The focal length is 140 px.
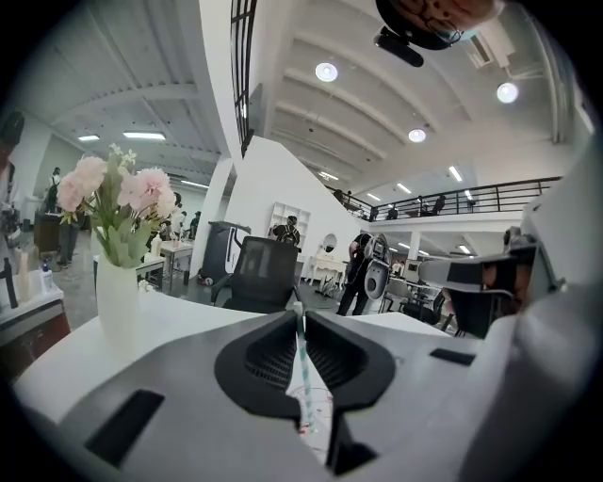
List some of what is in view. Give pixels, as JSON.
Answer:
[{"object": "white vase", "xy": [118, 302]}]

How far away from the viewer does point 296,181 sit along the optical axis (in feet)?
12.78

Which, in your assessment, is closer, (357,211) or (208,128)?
(208,128)

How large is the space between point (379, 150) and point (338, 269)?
652.9 cm

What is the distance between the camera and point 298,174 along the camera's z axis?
391.2cm

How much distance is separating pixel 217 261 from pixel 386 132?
7780 millimetres

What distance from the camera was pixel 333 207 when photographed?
4.42 m

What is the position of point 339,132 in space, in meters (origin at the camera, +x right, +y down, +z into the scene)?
(1.740, -4.852, 5.365)

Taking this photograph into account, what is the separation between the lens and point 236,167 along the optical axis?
3079mm

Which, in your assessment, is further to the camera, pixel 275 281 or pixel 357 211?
pixel 357 211

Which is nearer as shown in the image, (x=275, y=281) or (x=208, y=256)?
(x=275, y=281)

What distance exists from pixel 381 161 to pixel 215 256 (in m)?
8.83

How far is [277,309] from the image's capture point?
41.58 inches

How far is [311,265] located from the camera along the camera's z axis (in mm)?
4171

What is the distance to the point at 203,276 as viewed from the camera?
2.15m

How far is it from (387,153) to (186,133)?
27.511 ft

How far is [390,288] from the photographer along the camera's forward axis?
7.875 ft

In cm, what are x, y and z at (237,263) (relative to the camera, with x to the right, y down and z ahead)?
(-51.1, 18.7, 109.3)
